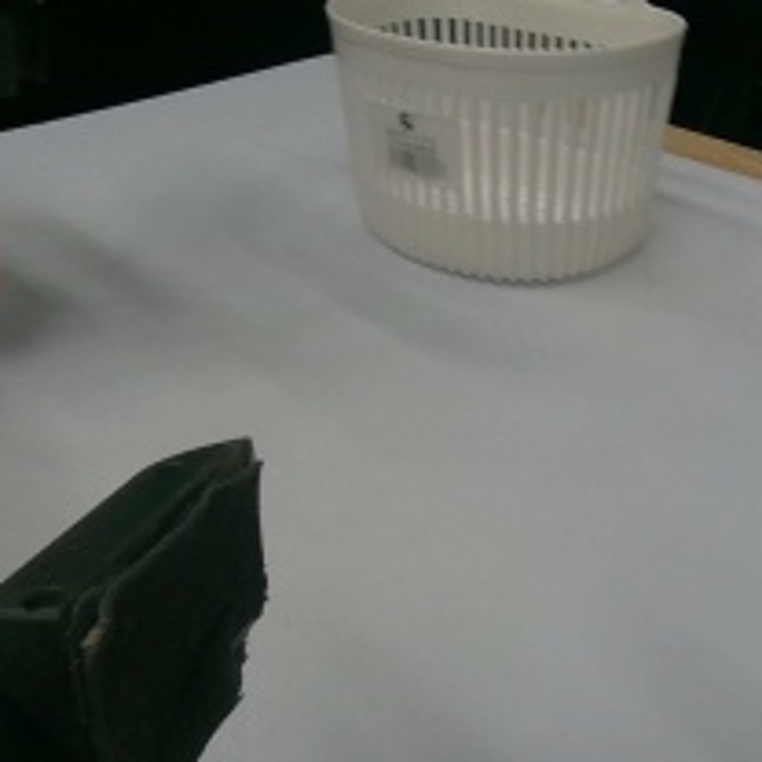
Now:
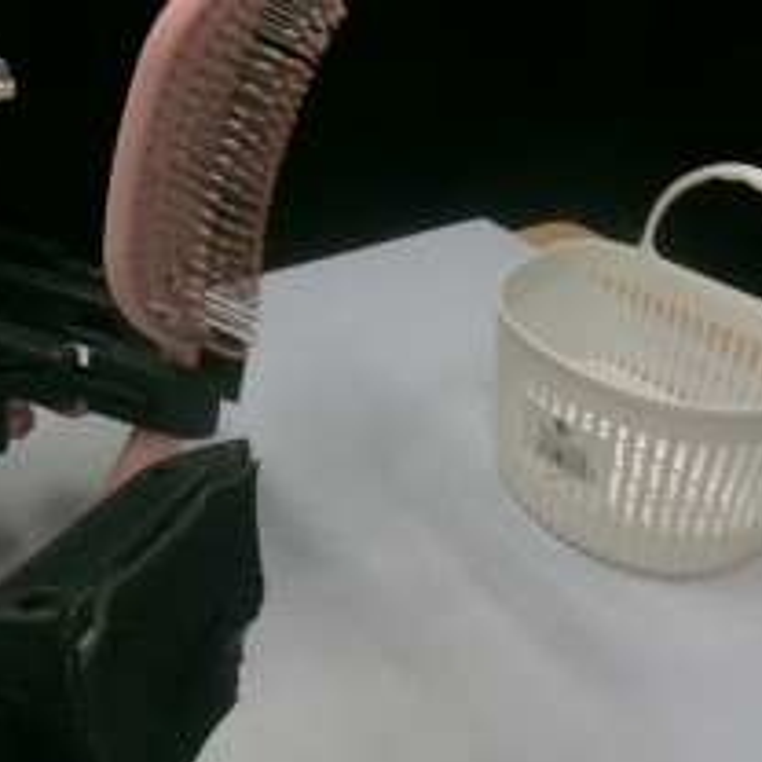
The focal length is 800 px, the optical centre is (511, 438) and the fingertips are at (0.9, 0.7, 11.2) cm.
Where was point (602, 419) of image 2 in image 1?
[442, 95]
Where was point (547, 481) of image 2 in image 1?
[405, 197]
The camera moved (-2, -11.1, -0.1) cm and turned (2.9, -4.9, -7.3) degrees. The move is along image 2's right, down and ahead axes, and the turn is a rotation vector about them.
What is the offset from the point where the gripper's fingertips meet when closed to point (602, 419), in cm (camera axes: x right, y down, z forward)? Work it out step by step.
In image 1: (442, 95)
Lens distortion: small
Without the rotation = (442, 95) rotated by (-2.9, 4.9, 7.3) degrees = (552, 141)
Disparity in y = 141 - 419 = -278 px
Pixels from centre = 141 - 438 = -297 px
Depth = (focal length × move down - pixels from centre × move ahead) / disparity = (800 × (-11.1) - (-297) × (-0.1)) / (-278) = (-8880 - 29.7) / (-278) = -8909.7 / (-278) = 32.0 cm
Right of the camera = (x - centre x) × depth / focal length = (602 - 511) × 32.0 / 800 = 3.6 cm
Down from the camera = (y - centre y) × depth / focal length = (419 - 438) × 32.0 / 800 = -0.8 cm
Offset = (right, down, depth) - fingertips = (3.6, -0.8, 32.0) - (0.9, 0.7, 11.2) = (2.7, -1.5, 20.8) cm
Would closing now pinch that exact spot? no
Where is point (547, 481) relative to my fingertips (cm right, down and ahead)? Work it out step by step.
In image 1: (405, 197)
Lens distortion: small
Without the rotation = (405, 197) rotated by (-2.9, 4.9, 7.3) degrees = (503, 235)
Disparity in y = 235 - 481 = -246 px
Pixels from centre = 235 - 438 = -203 px
Depth = (focal length × move down - pixels from centre × move ahead) / disparity = (800 × (-11.1) - (-203) × (-0.1)) / (-246) = (-8880 - 20.3) / (-246) = -8900.3 / (-246) = 36.2 cm
Right of the camera = (x - centre x) × depth / focal length = (547 - 511) × 36.2 / 800 = 1.6 cm
Down from the camera = (y - centre y) × depth / focal length = (481 - 438) × 36.2 / 800 = 1.9 cm
Offset = (right, down, depth) - fingertips = (1.6, 1.9, 36.2) - (0.9, 0.7, 11.2) = (0.7, 1.2, 25.0) cm
Would closing now pinch that exact spot? no
